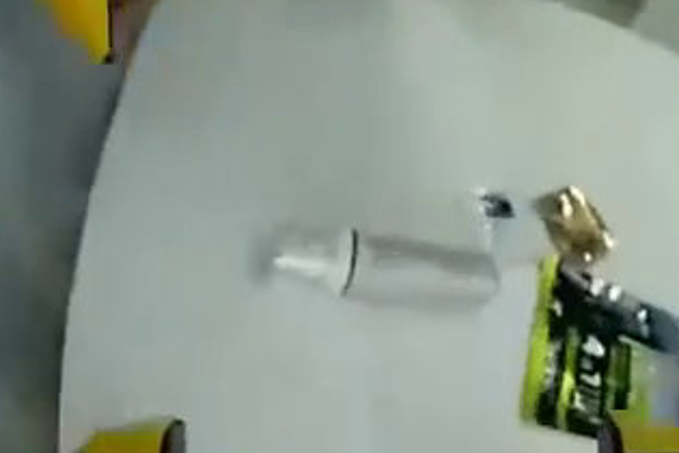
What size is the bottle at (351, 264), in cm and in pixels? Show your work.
Actual size ≈ 12.4 cm
Opposite edges: (270, 252), (498, 286)
Size in the image = √((498 - 270)² + (286 - 252)²) = 231 px
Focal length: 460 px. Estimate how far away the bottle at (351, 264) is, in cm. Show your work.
Depth = focal length × actual size / size in the image = 460 × 12.4 / 231 = 24.7 cm
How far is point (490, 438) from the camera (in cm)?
22.1
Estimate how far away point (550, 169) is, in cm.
36.4
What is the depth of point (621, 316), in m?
0.292
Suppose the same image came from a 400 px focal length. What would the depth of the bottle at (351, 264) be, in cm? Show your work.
Depth = focal length × actual size / size in the image = 400 × 12.4 / 231 = 21.5 cm
